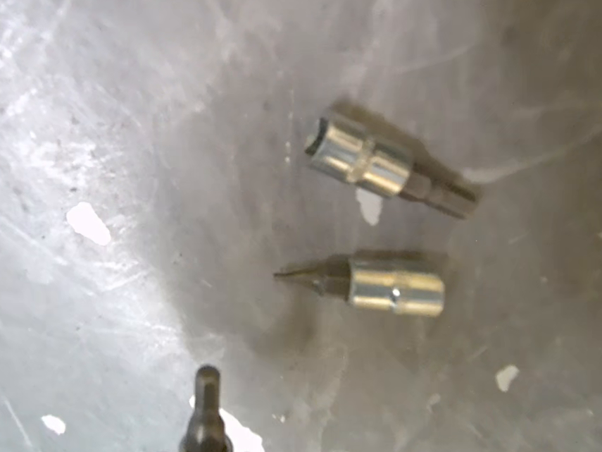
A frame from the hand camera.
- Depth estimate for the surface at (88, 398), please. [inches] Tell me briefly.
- Around 4.5 in.
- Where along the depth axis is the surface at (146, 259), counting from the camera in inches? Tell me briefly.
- 4.0 in.
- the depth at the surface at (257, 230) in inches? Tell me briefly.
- It's roughly 4.1 in from the lens.
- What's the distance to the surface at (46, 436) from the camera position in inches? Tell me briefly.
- Close to 4.7 in.
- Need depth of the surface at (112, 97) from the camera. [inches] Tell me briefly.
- The depth is 3.5 in.
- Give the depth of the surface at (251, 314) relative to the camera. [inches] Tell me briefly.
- Roughly 4.4 in.
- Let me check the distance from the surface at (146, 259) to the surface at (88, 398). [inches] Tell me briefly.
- I get 1.6 in.
